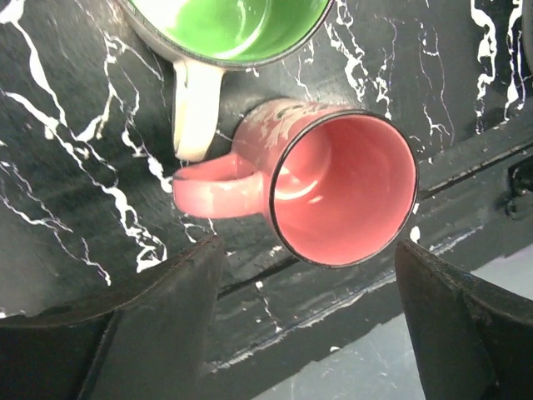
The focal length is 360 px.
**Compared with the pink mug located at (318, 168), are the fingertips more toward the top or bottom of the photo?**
bottom

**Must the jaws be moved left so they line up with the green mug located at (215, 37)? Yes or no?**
yes

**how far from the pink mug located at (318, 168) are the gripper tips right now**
about 0.151 m

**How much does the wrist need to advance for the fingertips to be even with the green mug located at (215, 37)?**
about 0.158 m

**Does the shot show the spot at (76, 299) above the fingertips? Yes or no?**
no

